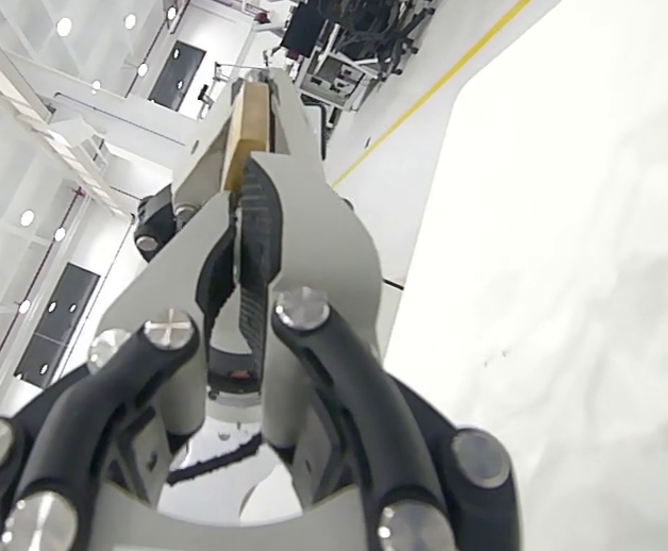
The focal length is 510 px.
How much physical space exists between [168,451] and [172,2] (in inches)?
267.62

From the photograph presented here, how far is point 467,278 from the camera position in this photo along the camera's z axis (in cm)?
51.3

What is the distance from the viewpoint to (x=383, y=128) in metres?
4.329

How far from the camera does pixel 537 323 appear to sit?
401 millimetres

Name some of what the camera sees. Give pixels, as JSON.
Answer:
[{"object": "lock", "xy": [249, 137]}]

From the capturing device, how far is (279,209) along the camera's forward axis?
0.346 feet

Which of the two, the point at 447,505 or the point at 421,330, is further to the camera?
the point at 421,330

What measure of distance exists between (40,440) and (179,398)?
2.5 cm

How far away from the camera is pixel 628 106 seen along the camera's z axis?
1.230 ft

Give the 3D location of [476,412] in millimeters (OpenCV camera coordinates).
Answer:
(106, 100, 437)

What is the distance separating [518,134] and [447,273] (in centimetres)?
14.9

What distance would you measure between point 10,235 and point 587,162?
637.6 cm

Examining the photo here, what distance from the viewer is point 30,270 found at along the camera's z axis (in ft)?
19.009

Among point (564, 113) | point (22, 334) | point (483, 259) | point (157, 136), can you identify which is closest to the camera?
point (564, 113)

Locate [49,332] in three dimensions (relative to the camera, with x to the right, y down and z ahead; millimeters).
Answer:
(-3374, 755, 5819)

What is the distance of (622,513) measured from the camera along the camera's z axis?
292 millimetres

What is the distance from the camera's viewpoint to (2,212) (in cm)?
498.7

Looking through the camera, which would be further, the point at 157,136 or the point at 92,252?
the point at 92,252
